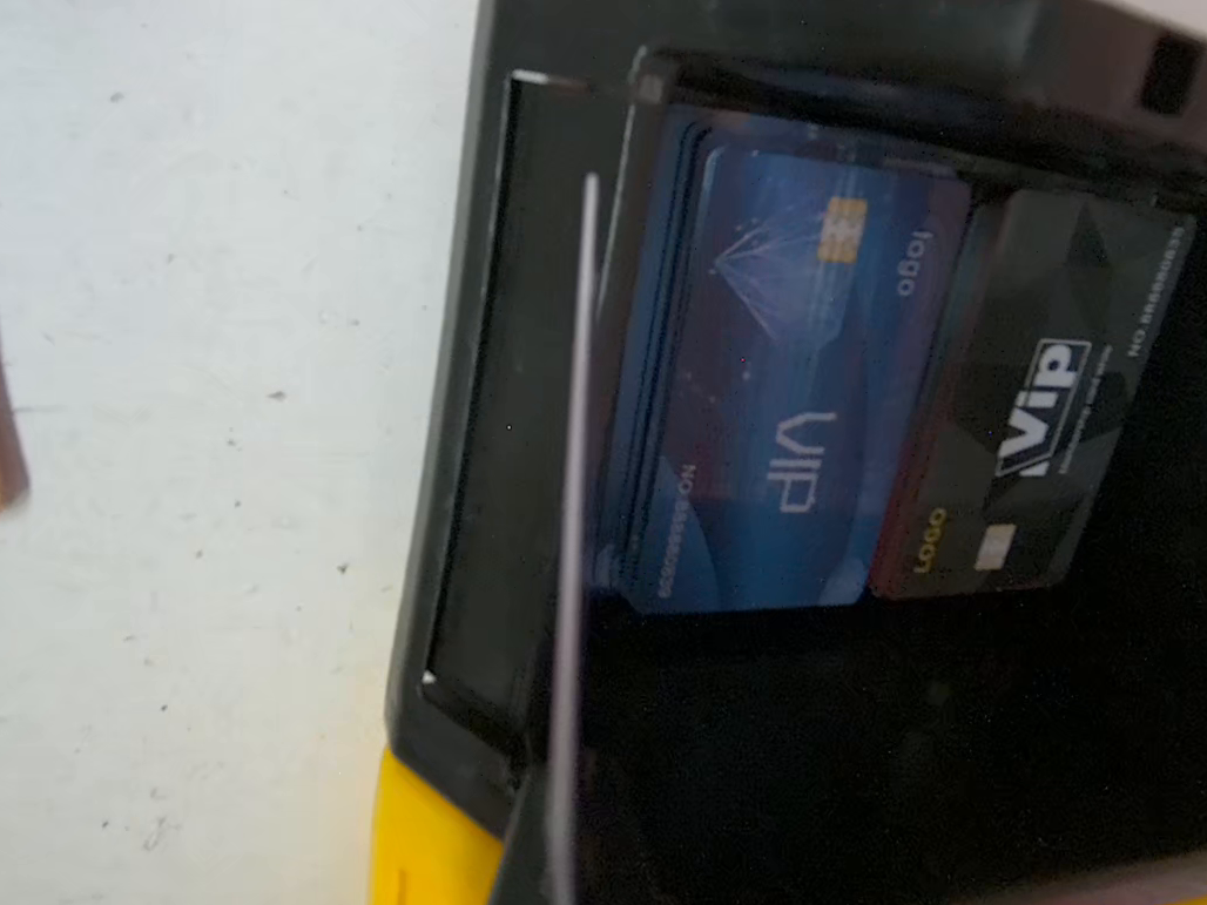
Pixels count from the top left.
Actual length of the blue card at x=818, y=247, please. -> 8.5cm
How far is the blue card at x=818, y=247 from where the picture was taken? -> 14.2cm
